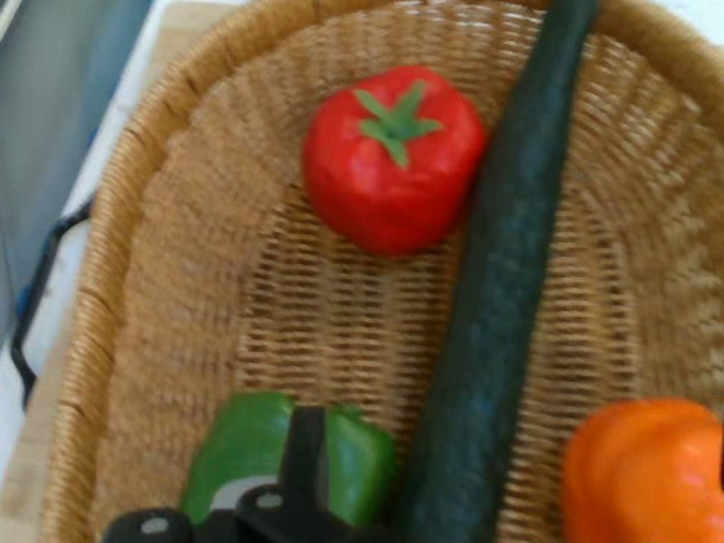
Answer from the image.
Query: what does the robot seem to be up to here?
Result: it seems to be picking up or placing vegetables in a wicker basket.
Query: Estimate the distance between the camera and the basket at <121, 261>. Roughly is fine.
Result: 0.35 metres
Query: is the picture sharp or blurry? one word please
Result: blurry
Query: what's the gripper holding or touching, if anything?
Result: it's right over the green pepper, but i can't tell if it's actually touching it.
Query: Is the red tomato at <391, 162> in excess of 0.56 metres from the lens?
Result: no
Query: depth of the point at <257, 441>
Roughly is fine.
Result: 0.30 metres
